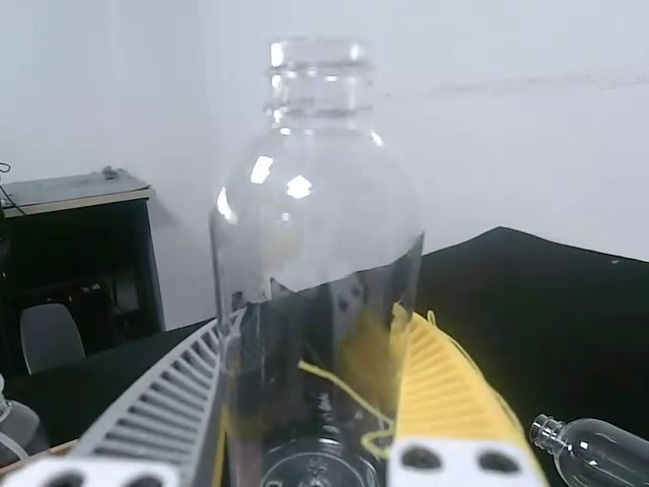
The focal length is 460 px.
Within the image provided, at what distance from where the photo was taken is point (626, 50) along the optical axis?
0.346 m

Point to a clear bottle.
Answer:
[319, 233]

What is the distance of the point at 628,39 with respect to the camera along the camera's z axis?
13.53 inches
